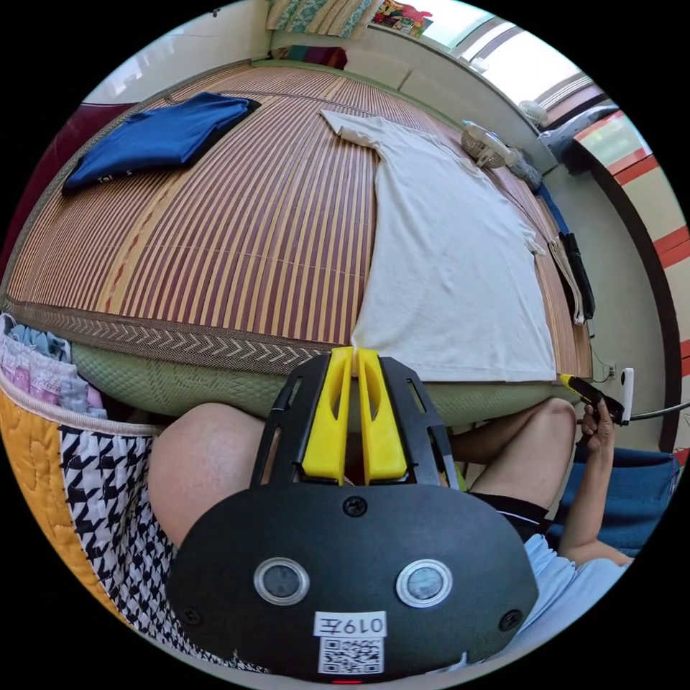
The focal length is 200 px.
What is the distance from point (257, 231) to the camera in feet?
0.876

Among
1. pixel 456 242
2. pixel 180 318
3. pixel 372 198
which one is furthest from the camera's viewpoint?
pixel 456 242

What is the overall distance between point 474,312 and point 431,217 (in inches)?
9.72

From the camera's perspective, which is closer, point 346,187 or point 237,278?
point 237,278

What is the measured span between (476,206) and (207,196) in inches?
29.91

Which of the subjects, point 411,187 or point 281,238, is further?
point 411,187

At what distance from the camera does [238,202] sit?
10.15 inches

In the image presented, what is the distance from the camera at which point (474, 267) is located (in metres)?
0.437

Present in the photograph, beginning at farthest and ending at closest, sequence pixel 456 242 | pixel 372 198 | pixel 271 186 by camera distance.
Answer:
pixel 456 242, pixel 372 198, pixel 271 186

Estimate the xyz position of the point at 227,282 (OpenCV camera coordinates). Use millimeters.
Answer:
(-169, -95, 246)

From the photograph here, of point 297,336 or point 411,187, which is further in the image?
point 411,187

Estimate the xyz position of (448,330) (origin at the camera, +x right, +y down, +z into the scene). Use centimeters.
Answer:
(20.1, -4.2, 37.9)

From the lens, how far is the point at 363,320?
309 millimetres

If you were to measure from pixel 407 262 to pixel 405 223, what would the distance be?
0.099m

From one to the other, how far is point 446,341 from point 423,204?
1.098 feet

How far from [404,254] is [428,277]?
0.068m

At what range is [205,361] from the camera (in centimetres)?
22.4

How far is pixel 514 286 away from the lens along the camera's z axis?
0.517 meters

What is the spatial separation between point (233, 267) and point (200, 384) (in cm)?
17.0

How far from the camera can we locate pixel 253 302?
258mm

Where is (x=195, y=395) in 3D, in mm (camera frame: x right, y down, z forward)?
(-210, 61, 228)

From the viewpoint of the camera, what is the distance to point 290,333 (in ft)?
0.896

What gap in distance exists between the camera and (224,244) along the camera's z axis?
24.7 cm
